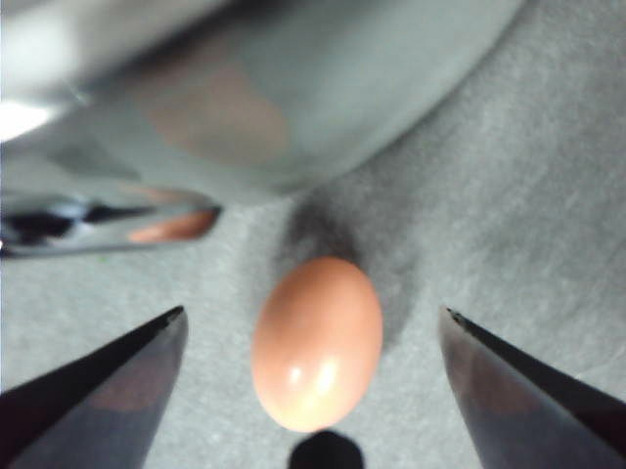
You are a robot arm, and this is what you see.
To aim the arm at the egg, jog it 0.001 metres left and 0.008 metres down.
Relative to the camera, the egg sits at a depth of 0.135 metres.
